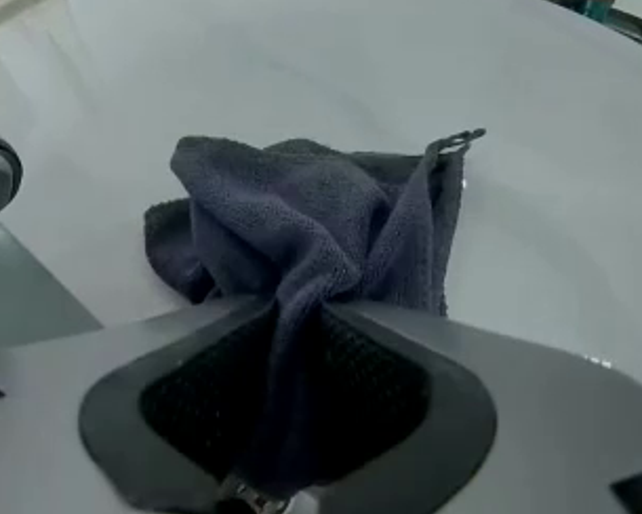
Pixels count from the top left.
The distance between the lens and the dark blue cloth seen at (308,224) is 111 mm.
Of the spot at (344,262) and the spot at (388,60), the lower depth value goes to the spot at (344,262).
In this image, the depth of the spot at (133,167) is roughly 184 mm.
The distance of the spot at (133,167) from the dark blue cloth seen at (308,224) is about 146 mm.
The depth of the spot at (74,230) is 167 mm.
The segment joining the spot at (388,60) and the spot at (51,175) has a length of 280 mm.
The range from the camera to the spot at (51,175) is 185 mm.
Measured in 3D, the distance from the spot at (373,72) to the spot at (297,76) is 60 mm.
